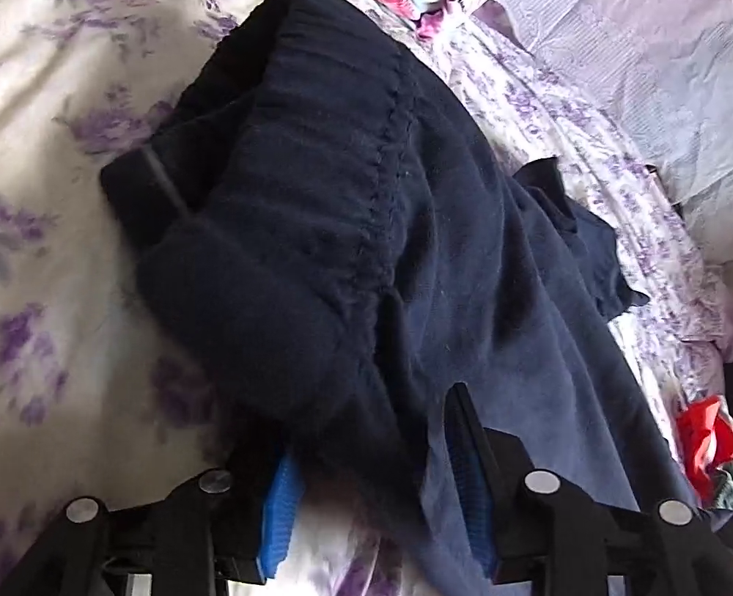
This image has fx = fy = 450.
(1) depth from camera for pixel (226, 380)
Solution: Pixel (226, 380) sits about 8.7 centimeters away.
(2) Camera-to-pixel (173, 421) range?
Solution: I'd estimate 9.1 centimeters.
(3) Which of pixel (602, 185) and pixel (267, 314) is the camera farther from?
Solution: Pixel (602, 185) is further away.
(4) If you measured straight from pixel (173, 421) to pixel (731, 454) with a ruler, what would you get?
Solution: Estimated: 72.8 centimeters.
